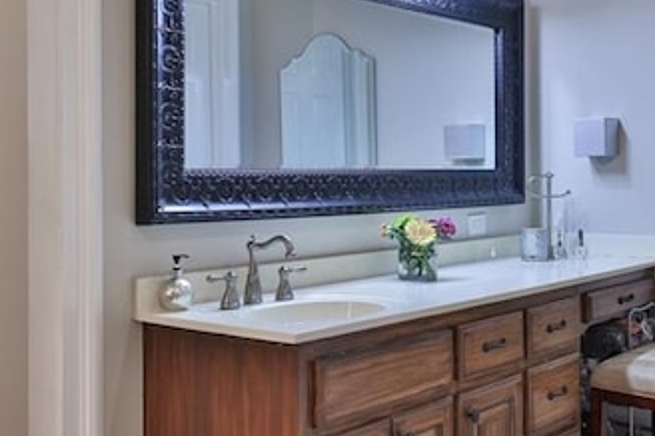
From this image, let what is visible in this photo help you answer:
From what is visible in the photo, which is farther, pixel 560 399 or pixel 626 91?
pixel 626 91

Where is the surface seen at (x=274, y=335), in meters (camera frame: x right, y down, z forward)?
(-0.11, 0.24, 1.81)

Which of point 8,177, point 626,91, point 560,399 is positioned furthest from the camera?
point 626,91

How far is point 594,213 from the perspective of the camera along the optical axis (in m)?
3.40

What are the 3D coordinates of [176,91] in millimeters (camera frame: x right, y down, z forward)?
(-383, -324, 2189)

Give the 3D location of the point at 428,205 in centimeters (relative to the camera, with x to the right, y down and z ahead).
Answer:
(36, -5, 302)

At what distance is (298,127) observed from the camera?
258cm

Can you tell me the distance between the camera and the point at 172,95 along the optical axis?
2181 mm

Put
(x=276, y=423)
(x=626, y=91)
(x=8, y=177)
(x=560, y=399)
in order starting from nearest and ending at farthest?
(x=276, y=423), (x=8, y=177), (x=560, y=399), (x=626, y=91)

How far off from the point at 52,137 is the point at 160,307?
484 millimetres

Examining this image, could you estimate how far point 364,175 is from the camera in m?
2.78

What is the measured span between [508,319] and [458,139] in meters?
0.96

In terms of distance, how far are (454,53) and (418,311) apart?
4.63ft

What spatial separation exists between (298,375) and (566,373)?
120 cm

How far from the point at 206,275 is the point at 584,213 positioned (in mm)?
1790

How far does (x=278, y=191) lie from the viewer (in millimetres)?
2478

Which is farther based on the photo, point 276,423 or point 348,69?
point 348,69

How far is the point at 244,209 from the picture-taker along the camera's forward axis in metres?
2.37

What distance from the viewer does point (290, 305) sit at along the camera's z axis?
2.27 m

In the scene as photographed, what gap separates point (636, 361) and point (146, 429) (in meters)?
1.55

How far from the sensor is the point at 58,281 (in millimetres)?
1996

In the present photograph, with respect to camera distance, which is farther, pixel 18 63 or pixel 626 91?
pixel 626 91

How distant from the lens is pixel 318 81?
2.65 m
